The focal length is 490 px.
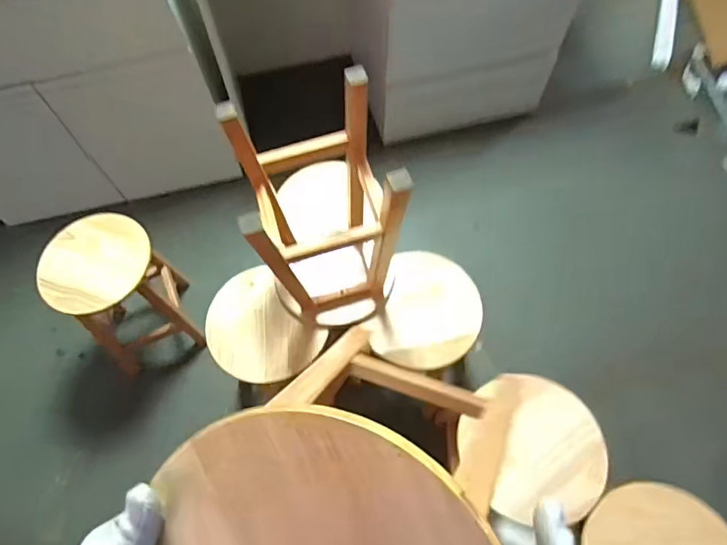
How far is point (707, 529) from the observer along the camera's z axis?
2.891 ft

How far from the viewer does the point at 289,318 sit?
1078 millimetres

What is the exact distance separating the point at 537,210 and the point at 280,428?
163.3 cm

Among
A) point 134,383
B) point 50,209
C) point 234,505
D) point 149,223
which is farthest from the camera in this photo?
point 149,223

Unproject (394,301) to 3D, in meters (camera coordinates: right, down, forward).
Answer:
(0.068, 0.066, 1.116)

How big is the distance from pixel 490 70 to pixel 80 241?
1516 mm

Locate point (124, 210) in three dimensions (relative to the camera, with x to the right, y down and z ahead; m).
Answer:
(-0.897, -0.234, 1.778)

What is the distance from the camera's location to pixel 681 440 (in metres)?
1.53

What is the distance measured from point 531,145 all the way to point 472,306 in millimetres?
962

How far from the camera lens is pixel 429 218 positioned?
1.87m

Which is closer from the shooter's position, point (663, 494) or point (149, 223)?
point (663, 494)

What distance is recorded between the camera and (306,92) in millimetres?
1773

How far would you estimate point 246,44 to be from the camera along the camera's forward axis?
1846 millimetres

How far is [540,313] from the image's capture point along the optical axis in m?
1.78

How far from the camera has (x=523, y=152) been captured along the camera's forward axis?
1.82 m

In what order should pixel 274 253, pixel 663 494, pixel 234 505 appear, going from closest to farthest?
pixel 234 505 < pixel 274 253 < pixel 663 494

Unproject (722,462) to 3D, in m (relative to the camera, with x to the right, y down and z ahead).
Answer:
(1.039, 0.552, 1.476)

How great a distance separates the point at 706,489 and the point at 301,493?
1618 millimetres

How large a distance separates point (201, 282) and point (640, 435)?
168.8 centimetres

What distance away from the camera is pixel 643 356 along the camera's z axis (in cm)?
160.7

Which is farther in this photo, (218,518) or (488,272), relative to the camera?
(488,272)

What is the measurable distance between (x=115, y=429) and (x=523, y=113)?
5.829ft

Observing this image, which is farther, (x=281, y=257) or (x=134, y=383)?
(x=134, y=383)
